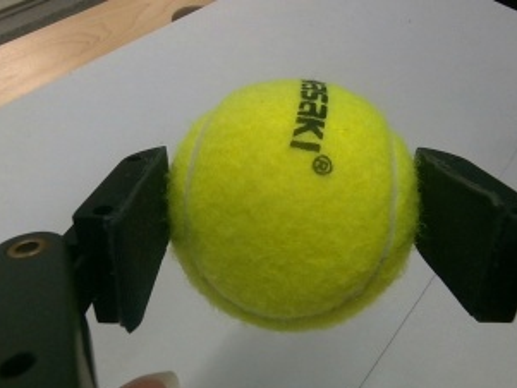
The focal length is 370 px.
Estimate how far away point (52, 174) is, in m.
0.240
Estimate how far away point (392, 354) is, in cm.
19.5
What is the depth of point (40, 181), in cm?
23.7
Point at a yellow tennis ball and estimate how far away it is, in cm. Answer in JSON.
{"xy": [292, 205], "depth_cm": 8.6}
